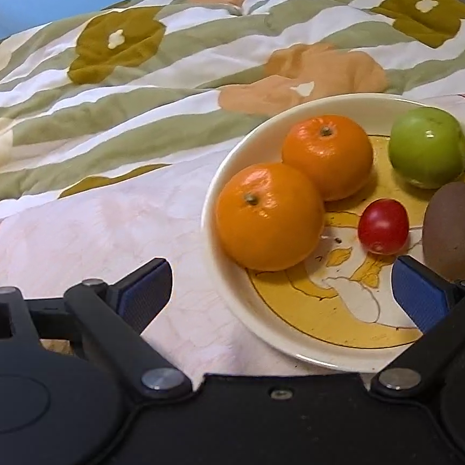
To pan the camera from the small round red tomato at [382, 227] toward the kiwi at [463, 220], which way should it not turn, right or left?
A. right
B. left
B
To avoid crossing, the arm entering from the image's left edge should take which object, the kiwi at [463, 220] or the small round red tomato at [382, 227]?
A. the kiwi
B. the small round red tomato
B
Is there more horizontal room between the green apple at [427, 150] and the right edge of the photo than between it and the left edge?
A. yes
B. no
B
Does the left half of the photo contain less or more of the green apple at [427, 150] than the right half?
A. more
B. less
B
